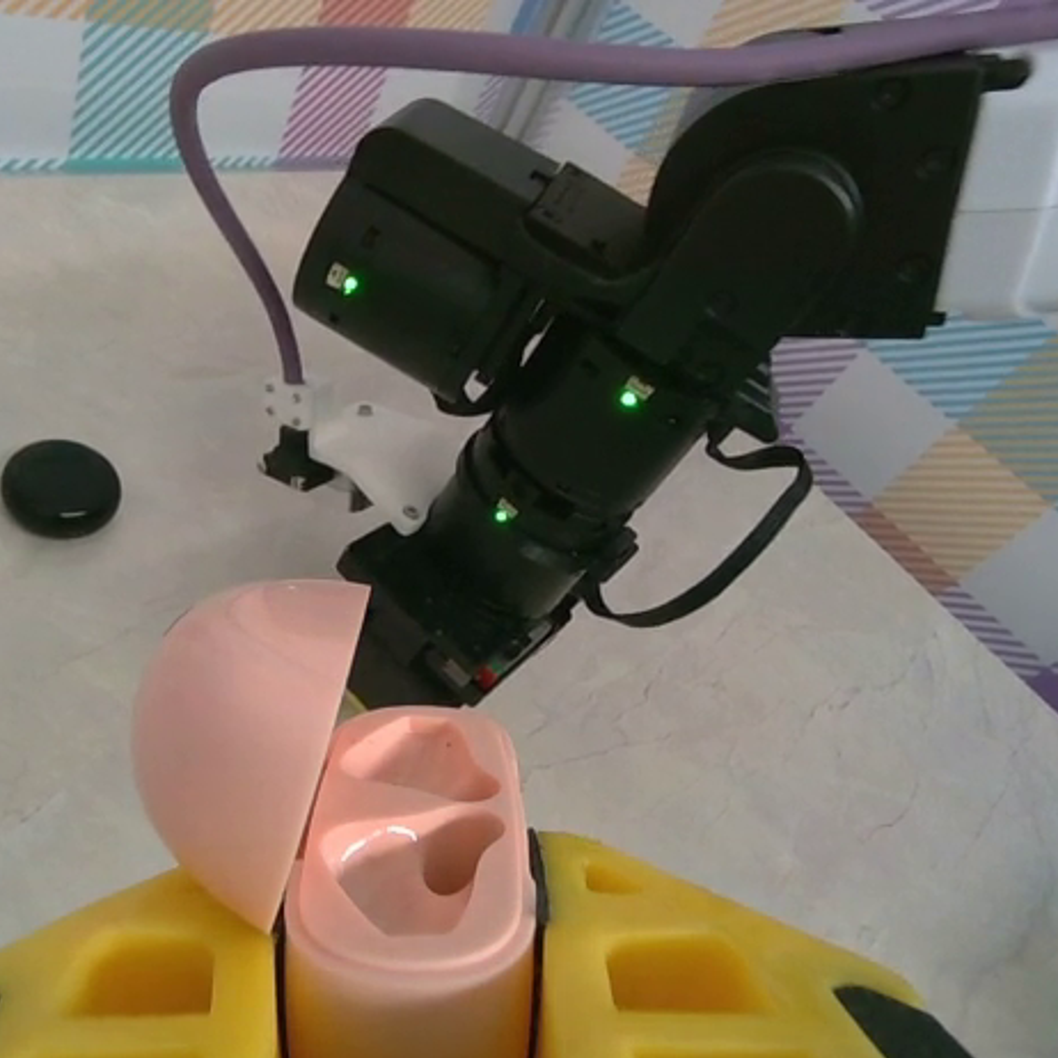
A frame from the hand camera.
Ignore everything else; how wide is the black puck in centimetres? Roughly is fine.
5
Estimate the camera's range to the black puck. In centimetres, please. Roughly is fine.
38
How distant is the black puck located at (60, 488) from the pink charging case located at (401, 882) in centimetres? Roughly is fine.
34
